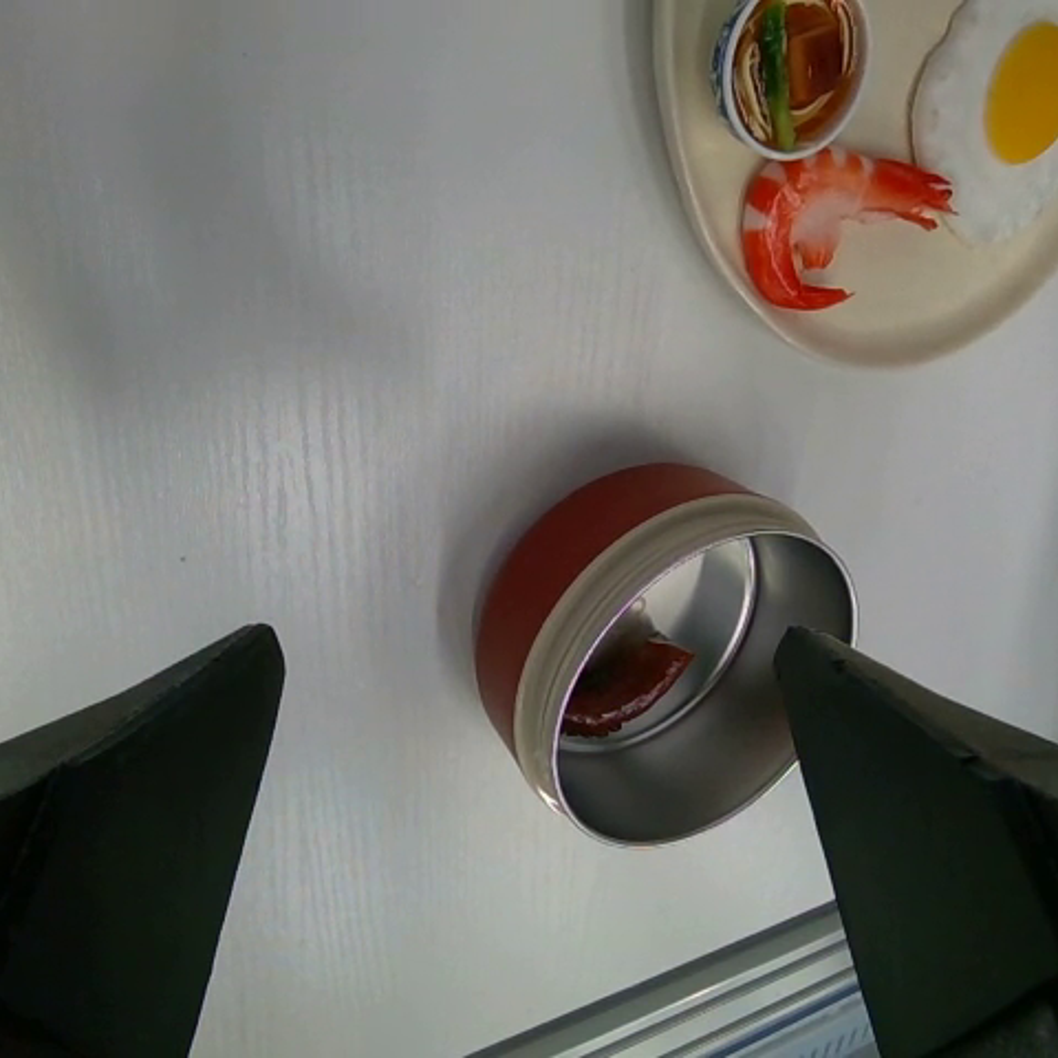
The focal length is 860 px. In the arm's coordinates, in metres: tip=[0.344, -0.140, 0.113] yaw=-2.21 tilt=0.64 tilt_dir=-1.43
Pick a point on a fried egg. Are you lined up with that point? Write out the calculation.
Fried egg: pixel (1010, 82)
Spot straight below the gripper: (361, 467)
Offset right in the image ~ 0.205 m
Offset up in the image ~ 0.099 m
Image right, in the arm's axes = (cos(yaw), sin(yaw)) = (cos(-2.21), sin(-2.21)) = (-0.597, -0.803)
Image up, in the arm's axes = (-sin(yaw), cos(yaw)) = (0.803, -0.597)
Move = offset right * image right + offset up * image up = 0.205 * (-0.597, -0.803) + 0.099 * (0.803, -0.597) = (-0.043, -0.224) m
Goal = tip + move = (0.344, -0.140) + (-0.043, -0.224) = (0.301, -0.364) m
Distance to move = sqrt((-0.043)**2 + (-0.224)**2) = 0.228 m
Lined up (within 0.02 m)? 0.228 >= 0.02, so no
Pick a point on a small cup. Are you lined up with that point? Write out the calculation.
Small cup: pixel (721, 67)
Spot straight below the gripper: (361, 467)
Offset right in the image ~ 0.087 m
Offset up in the image ~ 0.097 m
Image right, in the arm's axes = (cos(yaw), sin(yaw)) = (cos(-2.21), sin(-2.21)) = (-0.597, -0.803)
Image up, in the arm's axes = (-sin(yaw), cos(yaw)) = (0.803, -0.597)
Move = offset right * image right + offset up * image up = 0.087 * (-0.597, -0.803) + 0.097 * (0.803, -0.597) = (0.026, -0.128) m
Goal = tip + move = (0.344, -0.140) + (0.026, -0.128) = (0.370, -0.268) m
Distance to move = sqrt(0.026**2 + (-0.128)**2) = 0.131 m
Lined up (within 0.02 m)? 0.131 >= 0.02, so no
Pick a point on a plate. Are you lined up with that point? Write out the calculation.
Plate: pixel (931, 292)
Spot straight below the gripper: (361, 467)
Offset right in the image ~ 0.199 m
Offset up in the image ~ 0.034 m
Image right, in the arm's axes = (cos(yaw), sin(yaw)) = (cos(-2.21), sin(-2.21)) = (-0.597, -0.803)
Image up, in the arm's axes = (-sin(yaw), cos(yaw)) = (0.803, -0.597)
Move = offset right * image right + offset up * image up = 0.199 * (-0.597, -0.803) + 0.034 * (0.803, -0.597) = (-0.092, -0.180) m
Goal = tip + move = (0.344, -0.140) + (-0.092, -0.180) = (0.252, -0.320) m
Distance to move = sqrt((-0.092)**2 + (-0.180)**2) = 0.202 m
Lined up (within 0.02 m)? 0.202 >= 0.02, so no
